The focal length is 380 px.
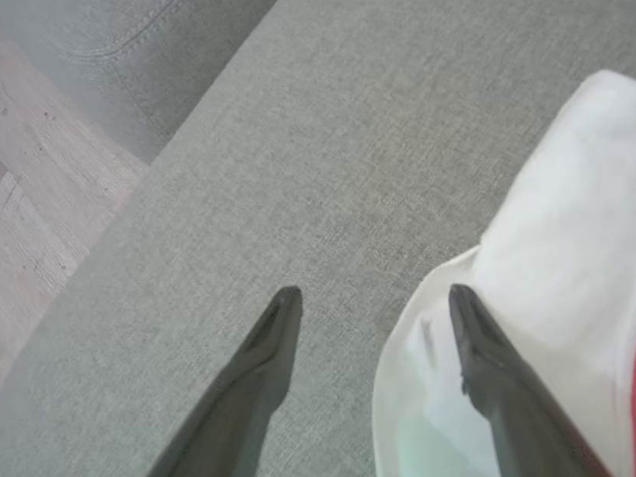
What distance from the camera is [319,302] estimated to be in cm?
13.7

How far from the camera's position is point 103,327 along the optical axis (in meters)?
0.186

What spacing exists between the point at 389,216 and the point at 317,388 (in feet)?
0.216

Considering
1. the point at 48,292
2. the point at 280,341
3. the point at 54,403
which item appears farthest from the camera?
the point at 48,292

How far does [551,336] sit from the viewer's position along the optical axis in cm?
9.0

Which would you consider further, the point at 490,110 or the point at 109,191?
the point at 109,191

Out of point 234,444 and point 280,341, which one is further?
point 280,341

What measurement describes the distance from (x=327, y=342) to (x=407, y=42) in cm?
12.3

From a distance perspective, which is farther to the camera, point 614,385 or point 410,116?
point 410,116

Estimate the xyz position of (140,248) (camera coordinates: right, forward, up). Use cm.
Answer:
(-8.4, 19.2, -0.5)

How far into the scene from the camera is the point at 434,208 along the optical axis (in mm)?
128

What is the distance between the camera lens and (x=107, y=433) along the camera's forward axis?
164mm

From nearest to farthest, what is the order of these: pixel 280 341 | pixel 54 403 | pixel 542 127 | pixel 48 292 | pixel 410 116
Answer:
pixel 280 341 → pixel 542 127 → pixel 410 116 → pixel 54 403 → pixel 48 292

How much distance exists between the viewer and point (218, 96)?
208 millimetres

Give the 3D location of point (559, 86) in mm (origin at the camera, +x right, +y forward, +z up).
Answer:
(83, 121, 53)

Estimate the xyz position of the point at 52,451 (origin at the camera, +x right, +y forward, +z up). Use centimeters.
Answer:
(-12.0, 17.7, -9.7)

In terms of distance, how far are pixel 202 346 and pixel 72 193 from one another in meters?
0.765

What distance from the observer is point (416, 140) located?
0.455 feet

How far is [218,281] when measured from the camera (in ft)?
0.526

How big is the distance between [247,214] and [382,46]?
8.9 centimetres

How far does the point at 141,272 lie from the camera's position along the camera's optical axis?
0.607ft

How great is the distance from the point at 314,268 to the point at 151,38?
245 mm

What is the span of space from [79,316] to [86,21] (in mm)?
228
